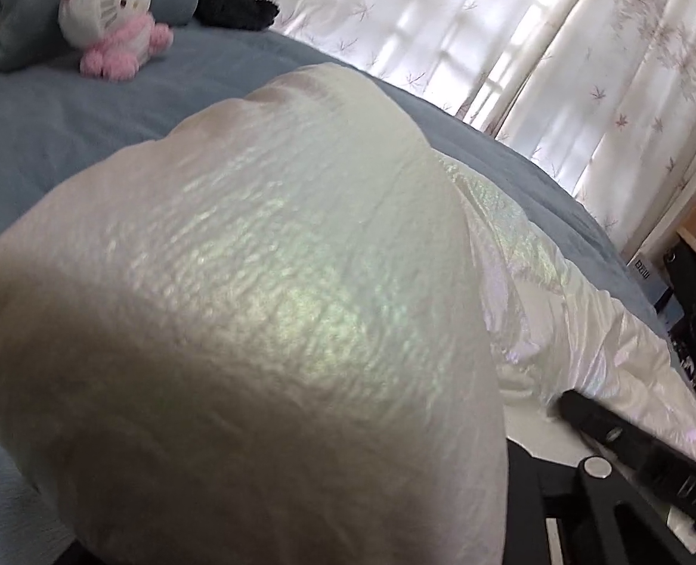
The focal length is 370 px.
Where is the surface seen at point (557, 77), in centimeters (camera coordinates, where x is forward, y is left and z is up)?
(98.5, -70.4, 70.9)

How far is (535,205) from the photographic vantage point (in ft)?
2.547

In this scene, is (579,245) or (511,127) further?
(511,127)

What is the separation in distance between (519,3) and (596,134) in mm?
553

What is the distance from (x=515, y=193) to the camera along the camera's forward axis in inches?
29.47

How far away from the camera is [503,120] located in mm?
1143

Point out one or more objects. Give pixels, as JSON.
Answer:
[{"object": "garment", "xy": [254, 323]}, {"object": "linkage", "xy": [602, 531]}]

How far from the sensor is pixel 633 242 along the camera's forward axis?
3.707 ft

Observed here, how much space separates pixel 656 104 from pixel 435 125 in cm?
94.7

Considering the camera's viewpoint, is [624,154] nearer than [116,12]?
No

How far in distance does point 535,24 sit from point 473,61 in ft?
0.896

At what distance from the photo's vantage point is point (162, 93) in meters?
0.378

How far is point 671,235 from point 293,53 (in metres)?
1.492

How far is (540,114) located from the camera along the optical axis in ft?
3.566

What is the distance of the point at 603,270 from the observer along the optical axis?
27.45 inches

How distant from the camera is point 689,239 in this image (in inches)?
36.76

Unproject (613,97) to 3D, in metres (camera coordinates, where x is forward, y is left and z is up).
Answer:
(0.956, -0.938, 0.670)
